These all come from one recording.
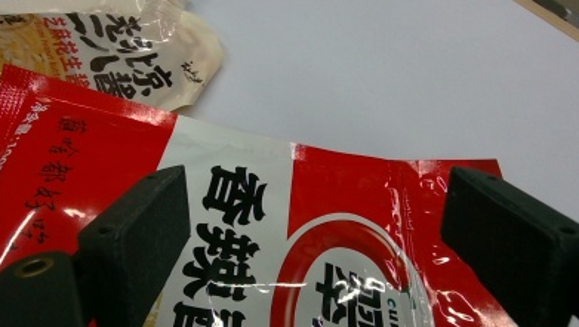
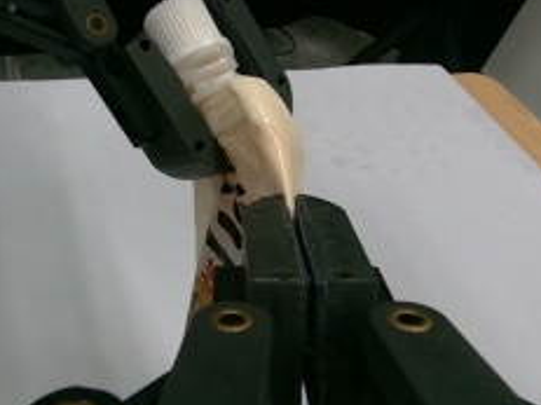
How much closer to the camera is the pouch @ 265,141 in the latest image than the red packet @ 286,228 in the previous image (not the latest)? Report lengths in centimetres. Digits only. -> 3.0
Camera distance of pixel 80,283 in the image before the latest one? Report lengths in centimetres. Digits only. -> 6.1
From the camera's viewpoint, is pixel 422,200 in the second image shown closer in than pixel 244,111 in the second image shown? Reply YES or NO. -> NO
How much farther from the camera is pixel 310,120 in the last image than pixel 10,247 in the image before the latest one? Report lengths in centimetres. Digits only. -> 32.8
